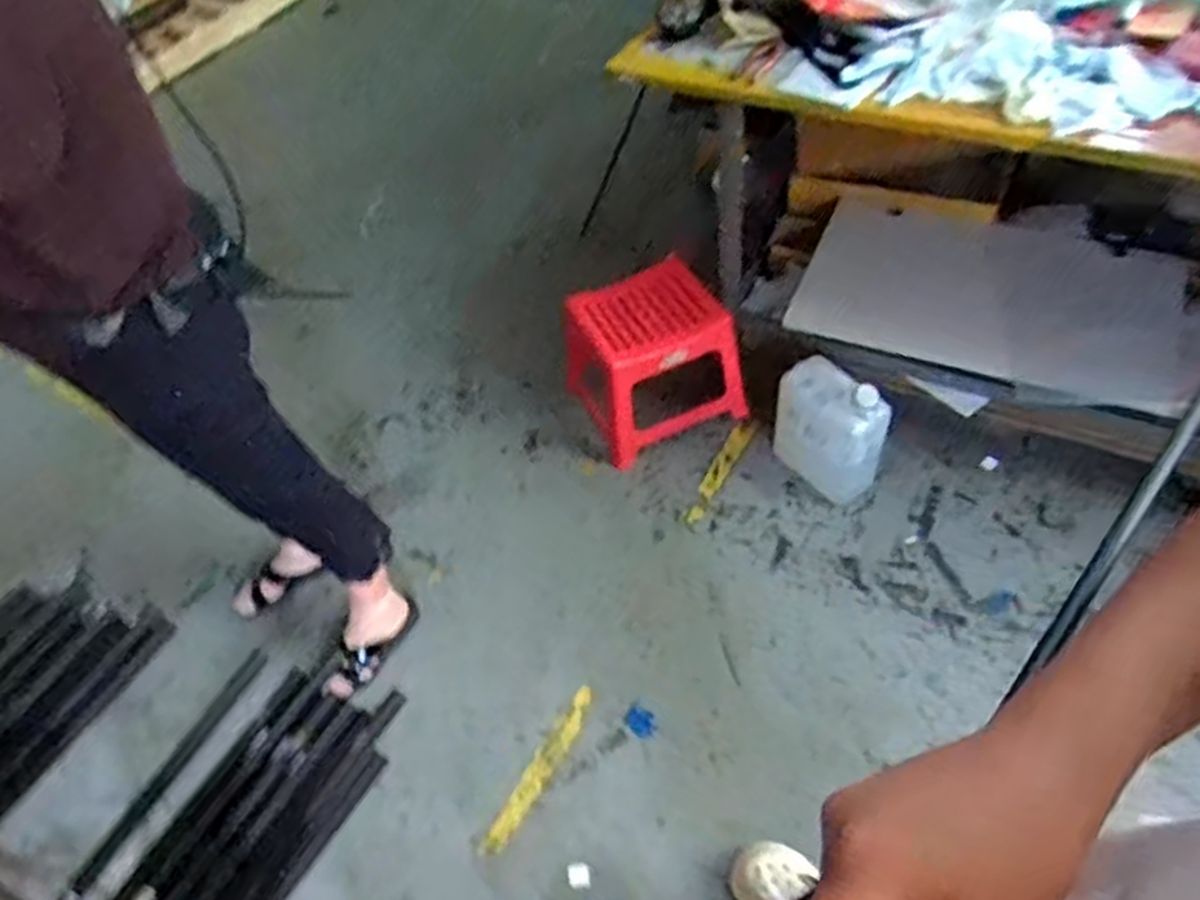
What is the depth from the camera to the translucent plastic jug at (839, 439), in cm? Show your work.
Opposite edges: (831, 361), (831, 502)
True size across the view ≈ 26.5 cm
Apparent size = 502 − 361 = 141 px
Focal length ≈ 850 px
Distance from the camera = focal length × true size / apparent size = 850 × 26.5 / 141 = 159.8 cm
